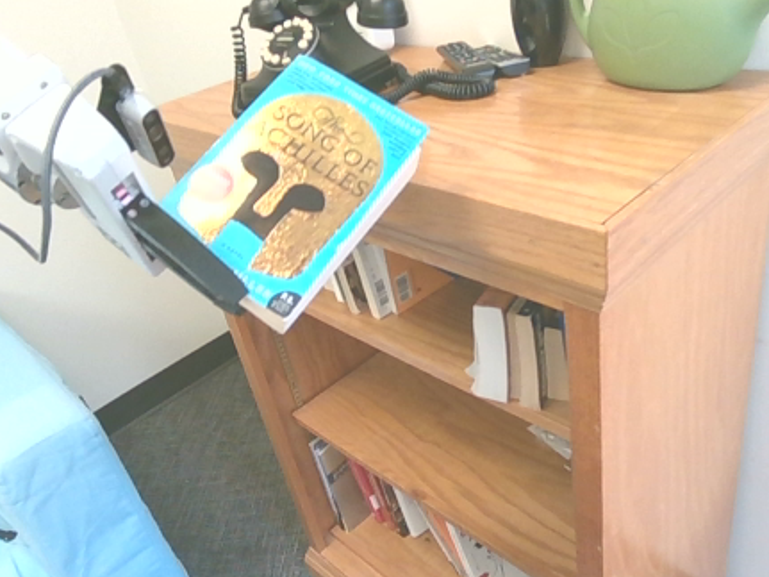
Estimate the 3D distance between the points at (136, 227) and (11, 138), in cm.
9.5
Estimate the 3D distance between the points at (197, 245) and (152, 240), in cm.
3.1
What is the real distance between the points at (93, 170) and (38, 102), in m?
0.057
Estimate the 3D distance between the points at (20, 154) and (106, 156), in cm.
8.0
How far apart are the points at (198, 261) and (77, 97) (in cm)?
13.1
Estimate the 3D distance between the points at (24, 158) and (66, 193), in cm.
5.8
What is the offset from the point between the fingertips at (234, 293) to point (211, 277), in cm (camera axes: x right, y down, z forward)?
-1.2, -1.1, -1.7
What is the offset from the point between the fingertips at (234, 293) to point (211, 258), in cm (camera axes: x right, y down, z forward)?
-1.3, -2.6, -1.4
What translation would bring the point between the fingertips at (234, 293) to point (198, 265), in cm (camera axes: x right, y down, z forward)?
-2.1, -2.1, -1.8
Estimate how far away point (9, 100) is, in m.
0.451
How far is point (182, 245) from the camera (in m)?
0.502
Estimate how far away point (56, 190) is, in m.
0.528
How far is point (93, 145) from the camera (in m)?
0.435
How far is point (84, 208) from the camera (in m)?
0.560
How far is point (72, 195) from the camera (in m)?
0.540
